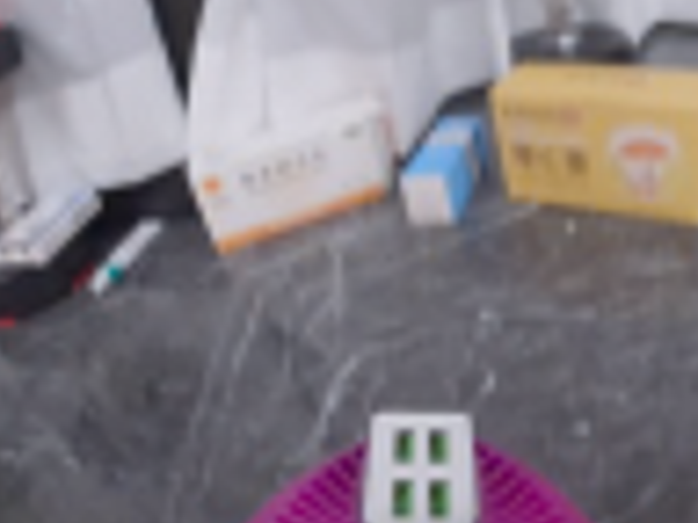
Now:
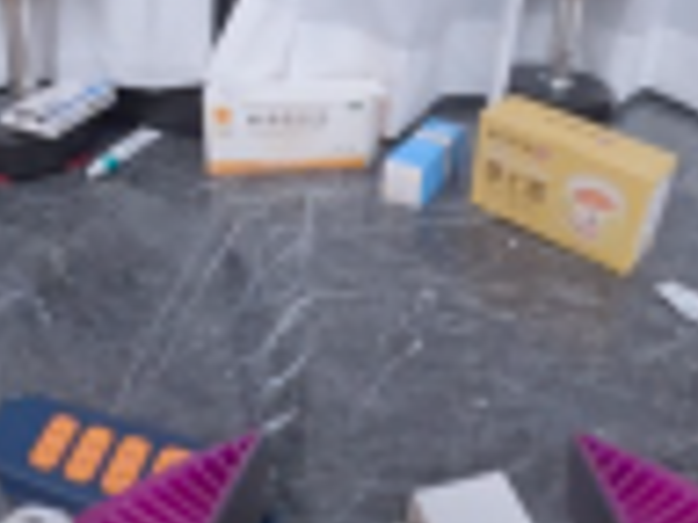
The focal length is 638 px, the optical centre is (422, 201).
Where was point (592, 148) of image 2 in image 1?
[624, 95]
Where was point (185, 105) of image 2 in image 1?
[175, 187]
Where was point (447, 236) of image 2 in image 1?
[494, 243]
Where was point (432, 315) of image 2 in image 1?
[500, 340]
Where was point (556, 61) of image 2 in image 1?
[555, 20]
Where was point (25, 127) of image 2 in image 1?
[11, 260]
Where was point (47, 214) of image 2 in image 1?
[59, 345]
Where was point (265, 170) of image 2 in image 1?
[277, 230]
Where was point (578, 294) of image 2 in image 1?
[658, 262]
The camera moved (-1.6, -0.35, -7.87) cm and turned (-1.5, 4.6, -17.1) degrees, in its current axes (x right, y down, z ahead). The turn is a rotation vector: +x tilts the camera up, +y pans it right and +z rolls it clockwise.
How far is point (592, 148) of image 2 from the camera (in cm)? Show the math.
Same point in image 1: (624, 95)
Lens distortion: too large to triangulate
Estimated depth ≈ 53.2 cm
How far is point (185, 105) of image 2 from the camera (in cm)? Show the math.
Same point in image 1: (175, 187)
Lens distortion: too large to triangulate
Estimated depth ≈ 67.1 cm
